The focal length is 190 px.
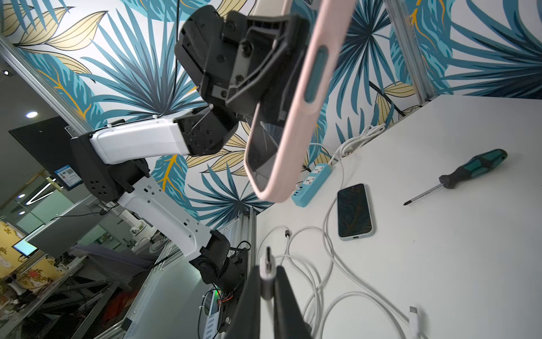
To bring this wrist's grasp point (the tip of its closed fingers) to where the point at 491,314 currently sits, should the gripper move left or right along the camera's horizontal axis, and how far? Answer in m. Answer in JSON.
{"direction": "right", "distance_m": 0.259}

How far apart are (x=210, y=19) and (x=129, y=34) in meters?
0.57

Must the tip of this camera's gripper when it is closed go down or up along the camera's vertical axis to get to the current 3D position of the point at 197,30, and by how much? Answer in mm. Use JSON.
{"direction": "up", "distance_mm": 174}

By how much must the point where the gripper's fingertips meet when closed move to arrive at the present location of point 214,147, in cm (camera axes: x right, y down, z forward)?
(-7.6, -7.6, 17.8)

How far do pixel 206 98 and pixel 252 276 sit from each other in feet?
0.64

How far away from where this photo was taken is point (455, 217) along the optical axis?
316 millimetres

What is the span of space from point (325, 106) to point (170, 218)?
570 millimetres

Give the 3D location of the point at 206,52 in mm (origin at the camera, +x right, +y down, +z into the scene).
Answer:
(-61, -108, 193)

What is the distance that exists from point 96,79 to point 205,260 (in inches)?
24.92

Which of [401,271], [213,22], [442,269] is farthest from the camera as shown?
[401,271]

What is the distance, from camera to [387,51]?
616mm

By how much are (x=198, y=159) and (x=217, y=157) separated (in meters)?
0.07

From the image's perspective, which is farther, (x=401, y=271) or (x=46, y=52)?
(x=46, y=52)

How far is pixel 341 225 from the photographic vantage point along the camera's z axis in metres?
0.43

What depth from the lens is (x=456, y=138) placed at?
1.416 feet

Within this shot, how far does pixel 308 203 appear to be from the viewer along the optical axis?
582 mm

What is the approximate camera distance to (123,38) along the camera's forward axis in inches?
22.29

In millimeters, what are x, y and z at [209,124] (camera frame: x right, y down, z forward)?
(-76, -52, 254)

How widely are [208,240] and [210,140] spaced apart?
0.27m

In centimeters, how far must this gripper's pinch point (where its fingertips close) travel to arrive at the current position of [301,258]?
38.8

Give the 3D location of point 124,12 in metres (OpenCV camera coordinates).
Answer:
(-0.407, -0.411, 0.544)

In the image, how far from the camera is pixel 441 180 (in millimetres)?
358

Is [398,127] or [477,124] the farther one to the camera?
[398,127]

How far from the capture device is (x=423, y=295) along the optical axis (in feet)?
0.88

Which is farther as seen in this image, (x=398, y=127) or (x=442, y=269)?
(x=398, y=127)

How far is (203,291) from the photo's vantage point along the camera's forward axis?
56.1 cm

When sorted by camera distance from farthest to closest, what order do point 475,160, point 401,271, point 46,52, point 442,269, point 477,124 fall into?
1. point 46,52
2. point 477,124
3. point 475,160
4. point 401,271
5. point 442,269
